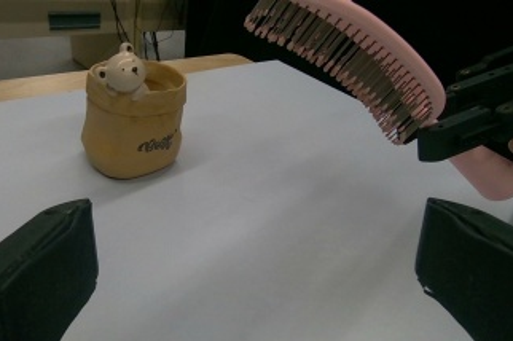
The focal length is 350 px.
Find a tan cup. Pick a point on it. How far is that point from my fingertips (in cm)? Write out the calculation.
Where the fingertips would meet: pixel (249, 214), depth ≈ 11.4 cm
Tan cup: pixel (131, 136), depth ≈ 26.5 cm
Forward = object depth - fingertip depth = 26.5 - 11.4 = 15.1 cm
Right of the fingertips ≈ -7.8 cm
Down from the fingertips ≈ -5.0 cm
Total distance = √(forward² + right² + down²) = √(15.1² + (-7.8)² + (-5.0)²) = 17.7 cm
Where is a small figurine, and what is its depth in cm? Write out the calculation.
Location: (121, 72)
Edges: (111, 58), (142, 96)
Size in pixels = √((142 - 111)² + (96 - 58)²) = 49 px
Actual size ≈ 3.2 cm
Depth = focal length · actual size / size in pixels = 350 · 3.2 / 49 = 22.9 cm
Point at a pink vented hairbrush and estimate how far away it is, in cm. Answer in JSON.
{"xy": [378, 83], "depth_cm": 18.5}
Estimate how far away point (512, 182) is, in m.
0.235
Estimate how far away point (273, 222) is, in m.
0.287
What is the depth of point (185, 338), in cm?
19.5
